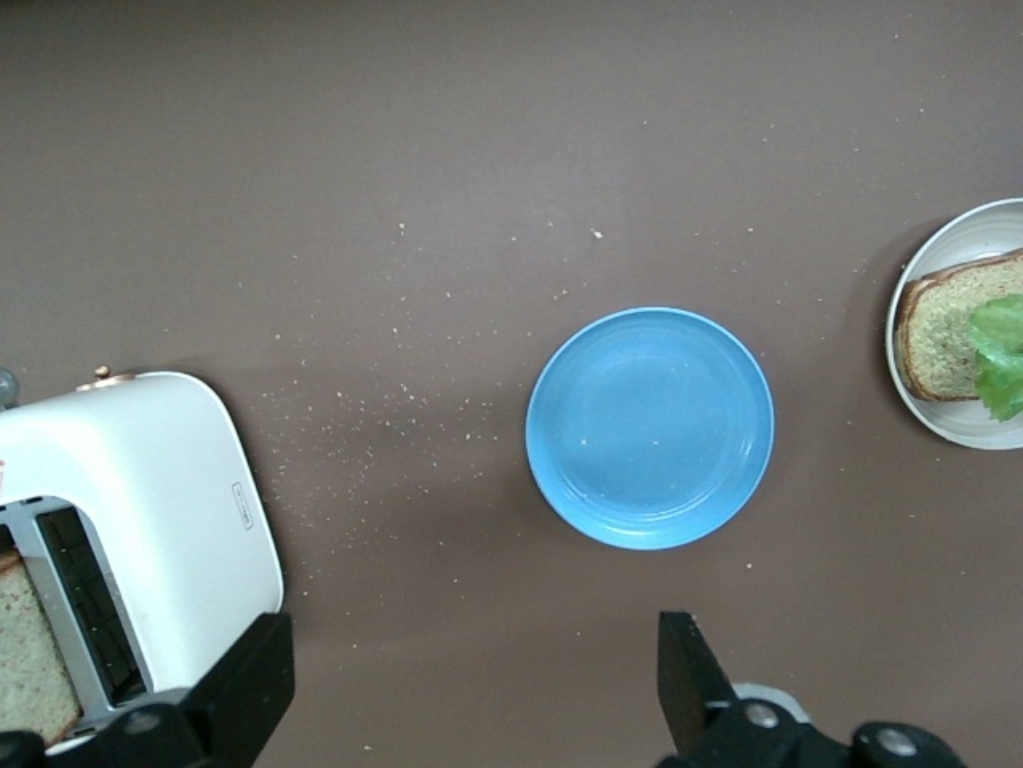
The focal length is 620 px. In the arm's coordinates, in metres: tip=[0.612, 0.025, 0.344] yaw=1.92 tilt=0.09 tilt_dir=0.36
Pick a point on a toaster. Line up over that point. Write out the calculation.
Toaster: at (154, 482)
Going straight down, the gripper lands at: (504, 390)
Offset right in the image ≈ -0.216 m
Offset up in the image ≈ -0.028 m
Image right, in the arm's axes = (cos(yaw), sin(yaw)) = (cos(1.92), sin(1.92)) = (-0.342, 0.940)
Image up, in the arm's axes = (-sin(yaw), cos(yaw)) = (-0.940, -0.342)
Move = offset right × image right + offset up × image up = -0.216 × (-0.342, 0.940) + (-0.028) × (-0.940, -0.342) = (0.100, -0.193) m
Goal = tip + move = (0.612, 0.025) + (0.100, -0.193) = (0.712, -0.168) m
Length of the move = √(0.100² + (-0.193)²) = 0.217 m
Lined up to begin with (within 0.02 m)? 0.217 ≥ 0.02, so no
